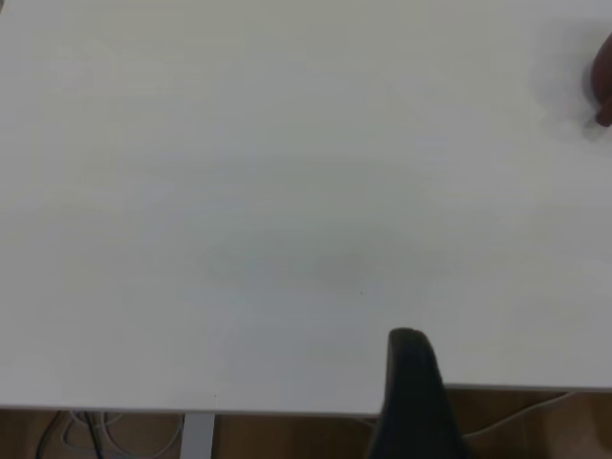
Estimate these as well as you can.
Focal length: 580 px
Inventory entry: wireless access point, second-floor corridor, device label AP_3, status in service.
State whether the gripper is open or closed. Can't tell from this view
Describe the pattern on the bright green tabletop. The tabletop is plain and whitish-grey, not bright green.
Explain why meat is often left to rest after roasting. Resting helps the meat keep more of its juices when it is cut.
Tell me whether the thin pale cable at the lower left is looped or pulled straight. The pale cable is lying in loose loops.
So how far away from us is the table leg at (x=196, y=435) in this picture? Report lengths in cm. 111.5 cm.
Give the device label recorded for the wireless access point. AP_3
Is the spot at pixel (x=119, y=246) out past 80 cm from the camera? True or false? False.
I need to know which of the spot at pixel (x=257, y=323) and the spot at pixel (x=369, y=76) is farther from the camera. The spot at pixel (x=369, y=76).
